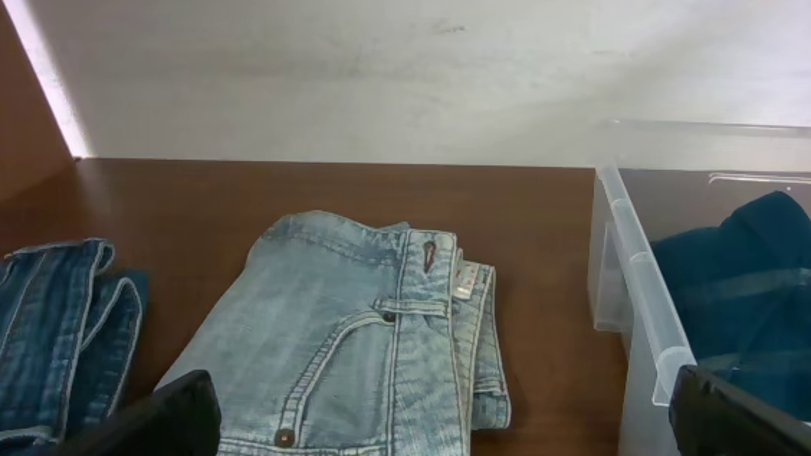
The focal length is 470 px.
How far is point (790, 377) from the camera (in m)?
0.222
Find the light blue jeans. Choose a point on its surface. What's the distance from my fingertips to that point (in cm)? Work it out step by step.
Where the fingertips would meet: at (443, 394), depth ≈ 9.5 cm
Light blue jeans: at (340, 344), depth ≈ 29.7 cm
Ahead = object depth - fingertip depth = 29.7 - 9.5 = 20.2 cm
Right of the fingertips ≈ -6.8 cm
Down from the fingertips ≈ 4.0 cm
Distance = √(ahead² + right² + down²) = √(20.2² + (-6.8)² + 4.0²) = 21.7 cm
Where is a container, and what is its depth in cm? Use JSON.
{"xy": [653, 203], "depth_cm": 37.4}
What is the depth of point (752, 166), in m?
0.350
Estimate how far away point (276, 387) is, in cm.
25.9
